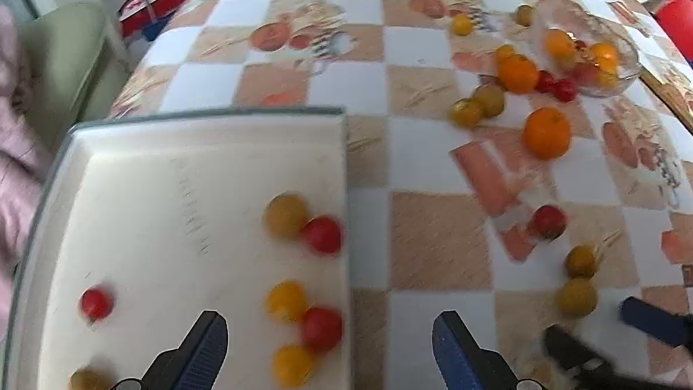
Taking the yellow fruit near (575, 298) as the fixed target, in which direction, right or left, must the white tray near (152, 209) travel within the frame?
Right.

I need to know whether the red tomato near (321, 324) is too wide for fingers that open to 5 centimetres. Is it?
No.

For reaching the white tray near (152, 209), does the yellow fruit near (575, 298) go up or down in the picture?
Up.

Which horizontal direction does the red tomato near (321, 324) take toward the yellow fruit near (575, 298) in this image, right or left?
Right.

The white tray near (152, 209) is the goal: which vertical direction on screen gets the red tomato near (321, 324) there?
Up.

